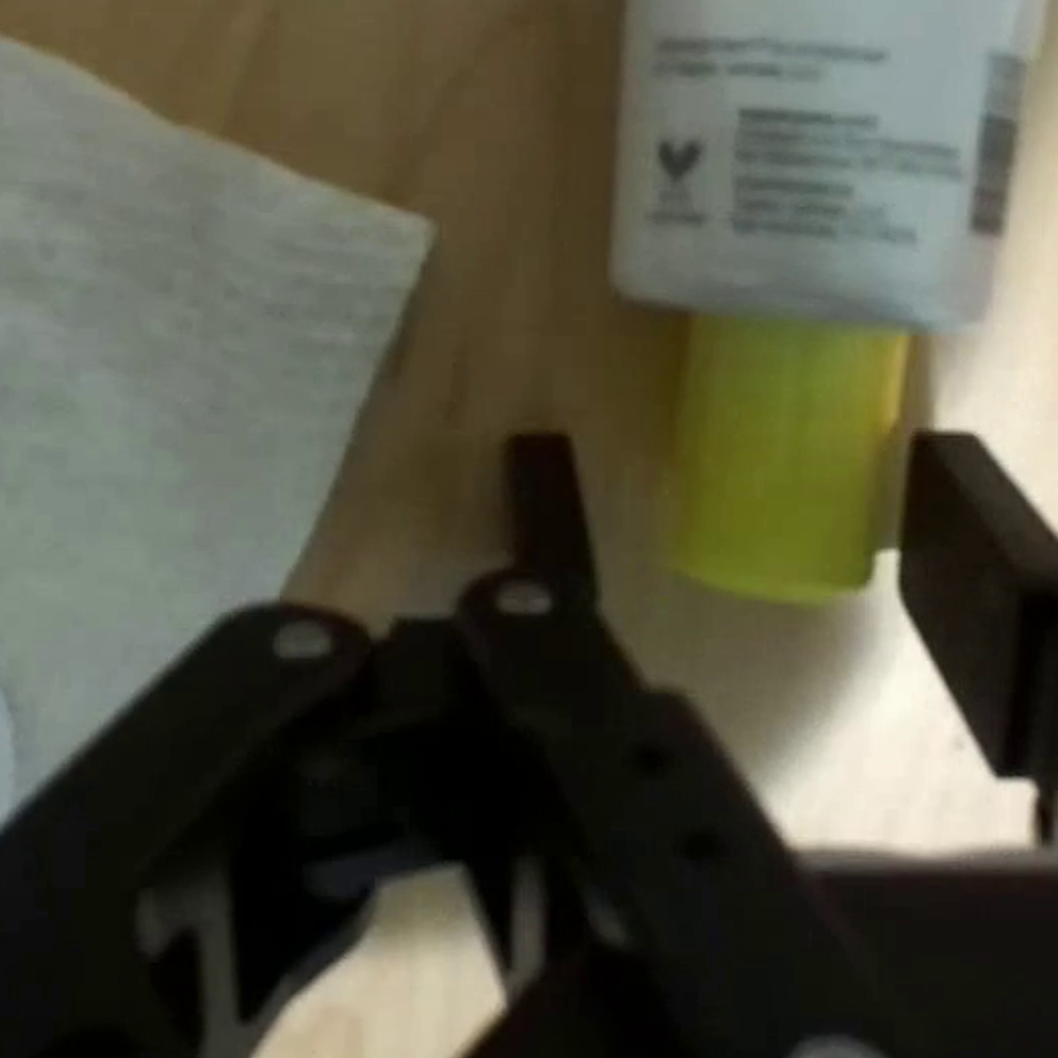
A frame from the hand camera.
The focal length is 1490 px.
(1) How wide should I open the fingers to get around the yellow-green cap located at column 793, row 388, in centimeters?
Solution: Roughly 2.1 cm.
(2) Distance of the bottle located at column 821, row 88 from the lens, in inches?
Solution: The bottle located at column 821, row 88 sits about 5.6 in away.
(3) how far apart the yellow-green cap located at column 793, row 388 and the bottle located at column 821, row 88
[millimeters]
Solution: roughly 30 mm
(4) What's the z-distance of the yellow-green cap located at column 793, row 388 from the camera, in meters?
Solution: Maybe 0.150 m.
